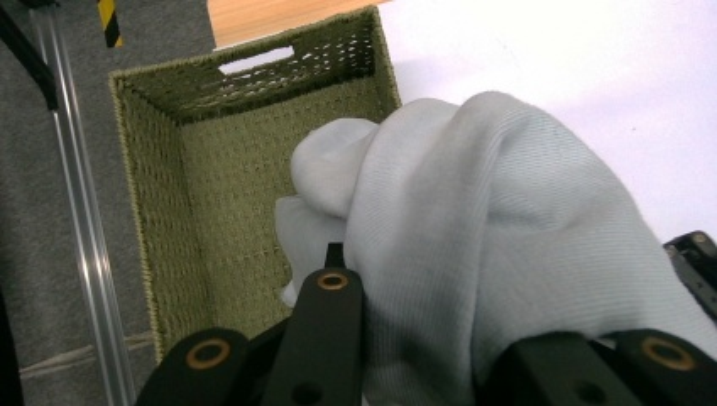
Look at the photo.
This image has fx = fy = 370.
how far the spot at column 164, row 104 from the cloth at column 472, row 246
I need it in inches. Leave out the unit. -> 16.4
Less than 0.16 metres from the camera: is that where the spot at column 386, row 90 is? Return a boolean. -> False
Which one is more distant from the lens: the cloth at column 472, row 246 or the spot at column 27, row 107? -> spot at column 27, row 107
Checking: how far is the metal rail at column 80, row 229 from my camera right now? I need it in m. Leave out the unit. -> 1.063
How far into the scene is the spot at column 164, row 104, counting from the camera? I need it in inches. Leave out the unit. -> 15.7
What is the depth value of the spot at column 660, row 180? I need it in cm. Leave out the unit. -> 42.4
